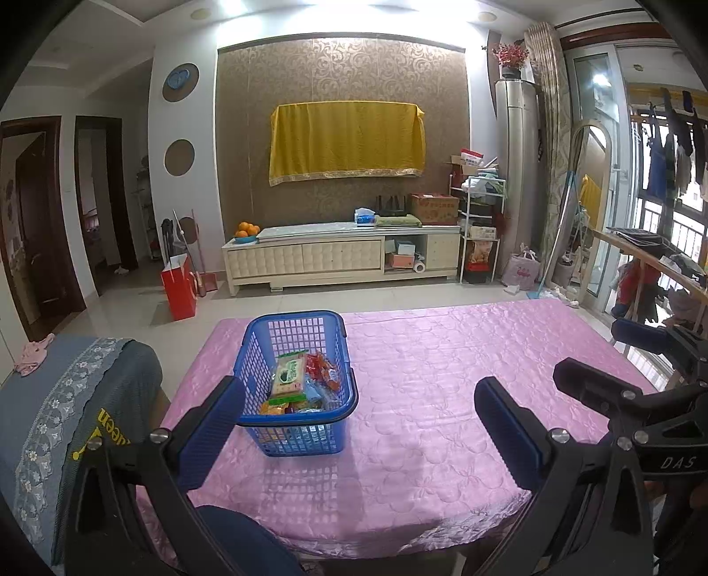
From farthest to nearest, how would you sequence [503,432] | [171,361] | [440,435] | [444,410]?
1. [171,361]
2. [444,410]
3. [440,435]
4. [503,432]

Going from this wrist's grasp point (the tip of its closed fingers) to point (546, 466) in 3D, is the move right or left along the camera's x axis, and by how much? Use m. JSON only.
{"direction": "right", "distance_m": 0.056}

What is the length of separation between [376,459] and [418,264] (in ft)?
5.57

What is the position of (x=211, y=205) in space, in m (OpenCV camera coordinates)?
(-1.179, -0.724, 1.855)

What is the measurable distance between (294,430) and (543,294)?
6.726ft

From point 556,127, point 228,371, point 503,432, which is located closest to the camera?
point 503,432

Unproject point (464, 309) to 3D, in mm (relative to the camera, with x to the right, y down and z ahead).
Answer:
(315, 41, 765)

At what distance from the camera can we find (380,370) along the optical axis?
21.67 inches

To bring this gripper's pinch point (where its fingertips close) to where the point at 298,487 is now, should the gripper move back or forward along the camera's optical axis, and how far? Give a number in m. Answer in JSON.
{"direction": "forward", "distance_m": 0.178}

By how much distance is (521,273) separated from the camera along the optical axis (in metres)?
1.79

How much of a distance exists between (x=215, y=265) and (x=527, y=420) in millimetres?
2405

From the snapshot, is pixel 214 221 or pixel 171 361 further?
pixel 214 221

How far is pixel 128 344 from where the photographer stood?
2.039ft

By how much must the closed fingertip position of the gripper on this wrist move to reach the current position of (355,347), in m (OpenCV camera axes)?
(-0.006, 0.085, 0.497)

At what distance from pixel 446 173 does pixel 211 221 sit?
1.95m

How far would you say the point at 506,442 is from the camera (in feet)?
0.26

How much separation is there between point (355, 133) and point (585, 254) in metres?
2.50

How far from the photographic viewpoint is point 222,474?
0.31m

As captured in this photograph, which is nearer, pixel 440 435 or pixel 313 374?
pixel 440 435

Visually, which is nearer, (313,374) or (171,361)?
(313,374)

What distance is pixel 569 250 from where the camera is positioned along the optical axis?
79.27 inches

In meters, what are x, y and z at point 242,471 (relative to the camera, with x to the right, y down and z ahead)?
(-0.177, 0.267, 0.321)

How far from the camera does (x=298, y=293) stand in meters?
1.88

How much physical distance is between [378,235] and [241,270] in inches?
39.17

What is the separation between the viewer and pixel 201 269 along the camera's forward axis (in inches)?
80.44

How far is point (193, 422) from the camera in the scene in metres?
0.07

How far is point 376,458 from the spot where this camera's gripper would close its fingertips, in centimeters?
31.2
